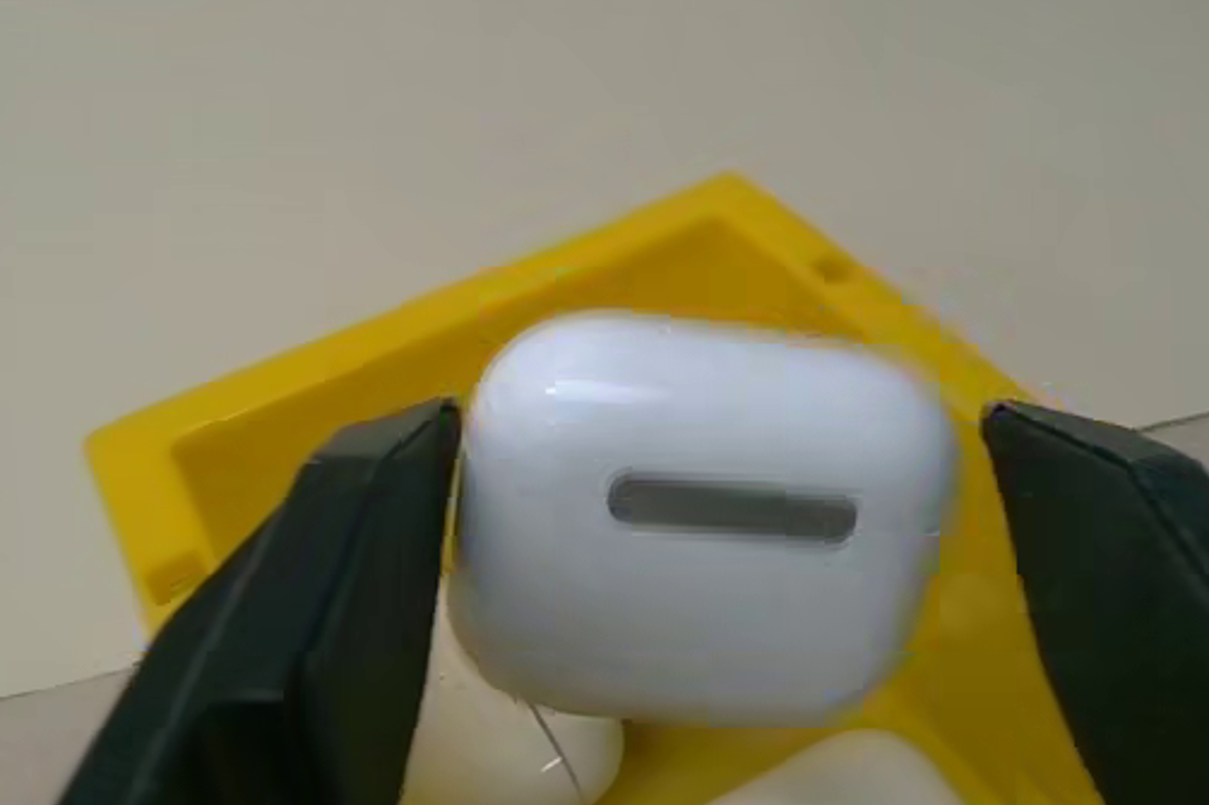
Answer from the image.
How broad is the white case? [cm]
4.6 centimeters

How far away does the white case sit from the point where this was shot? [cm]
9.0 centimeters

